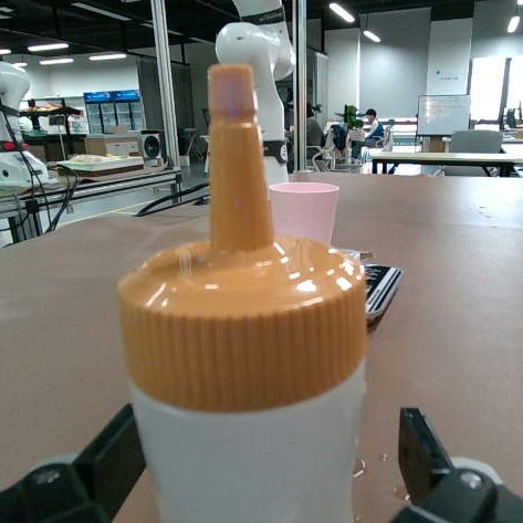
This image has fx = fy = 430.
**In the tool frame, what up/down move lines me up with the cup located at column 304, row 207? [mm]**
81 up

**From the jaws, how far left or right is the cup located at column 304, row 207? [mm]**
12 to the right

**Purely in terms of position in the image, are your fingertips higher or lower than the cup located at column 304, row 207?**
lower

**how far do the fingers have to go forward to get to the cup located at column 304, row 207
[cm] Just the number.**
28.7

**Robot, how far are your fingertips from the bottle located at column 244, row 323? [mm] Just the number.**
102

